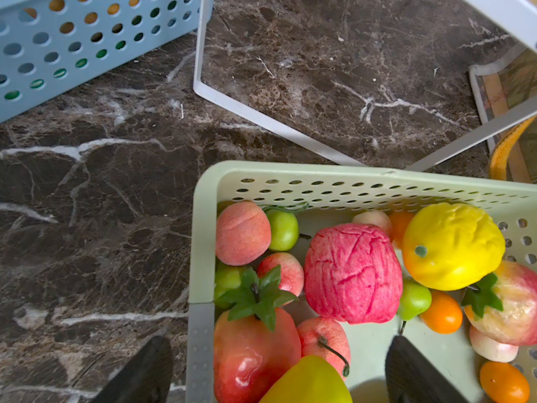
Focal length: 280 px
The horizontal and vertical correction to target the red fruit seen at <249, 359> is 14 mm to the left and 56 mm down.
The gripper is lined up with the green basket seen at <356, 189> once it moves 56 mm to the right and 7 mm up.
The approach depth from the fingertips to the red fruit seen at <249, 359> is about 38 mm.
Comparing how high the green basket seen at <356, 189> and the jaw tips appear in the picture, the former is higher.
